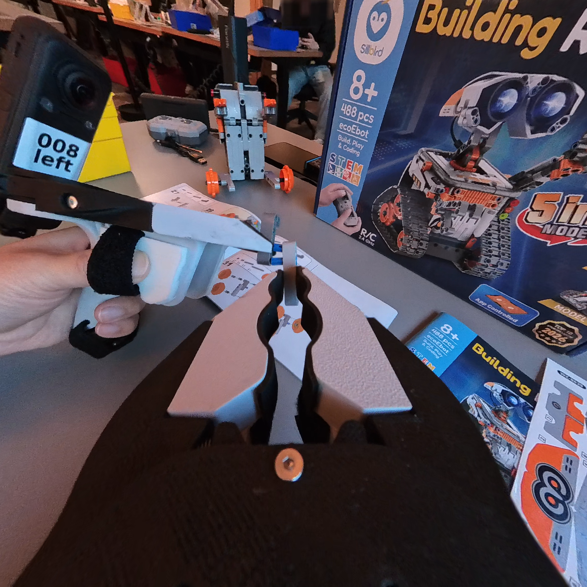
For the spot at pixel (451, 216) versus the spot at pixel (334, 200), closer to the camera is the spot at pixel (451, 216).
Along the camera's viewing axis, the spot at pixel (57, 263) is 5.1 inches out.
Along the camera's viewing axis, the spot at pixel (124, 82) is 128.2 inches out.
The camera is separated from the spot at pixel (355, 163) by 10.9 inches.
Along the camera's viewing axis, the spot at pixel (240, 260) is 10.9 inches out.
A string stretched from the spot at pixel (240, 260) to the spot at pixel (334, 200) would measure 5.9 inches.
